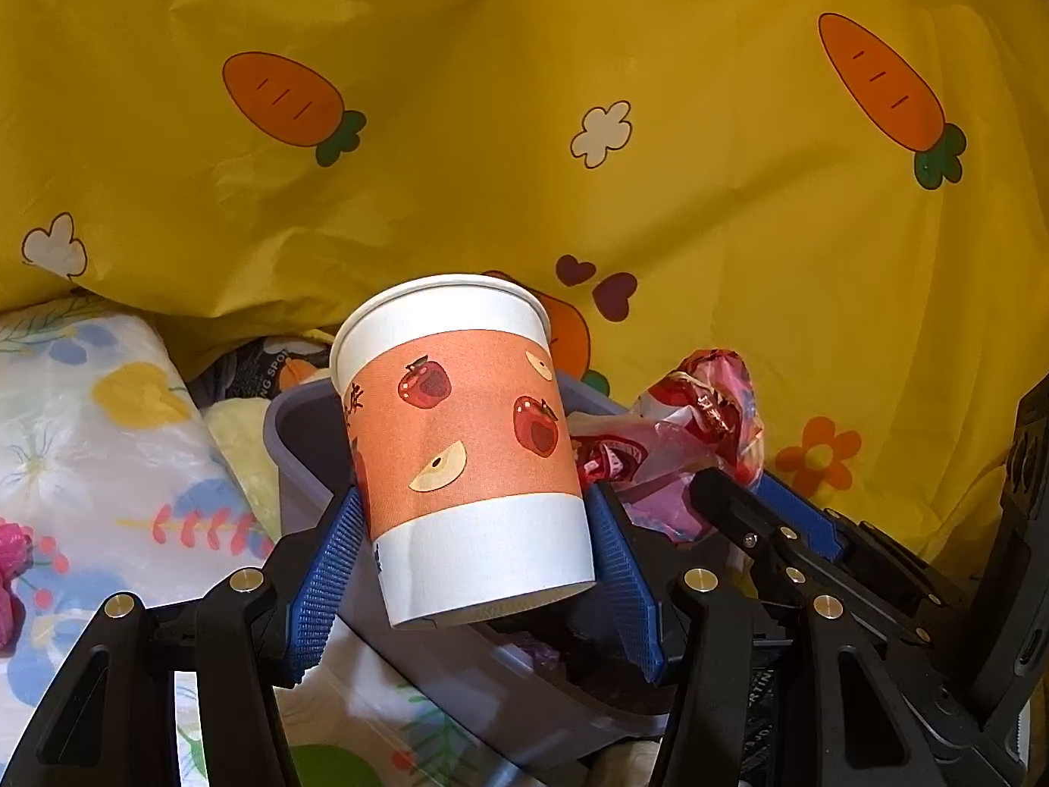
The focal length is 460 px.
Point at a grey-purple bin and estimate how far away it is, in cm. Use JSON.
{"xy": [537, 718], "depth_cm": 13.6}
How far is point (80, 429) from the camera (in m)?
0.21
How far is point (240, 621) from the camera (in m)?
0.06
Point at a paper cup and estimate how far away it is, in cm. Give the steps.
Location: (443, 376)
Edges: (356, 468), (566, 428)
Size in the image = √((566 - 356)² + (468 - 428)²) = 214 px
Physical size ≈ 5.2 cm
Distance = focal length × physical size / size in the image = 460 × 5.2 / 214 = 11.2 cm
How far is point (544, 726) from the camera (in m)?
0.14
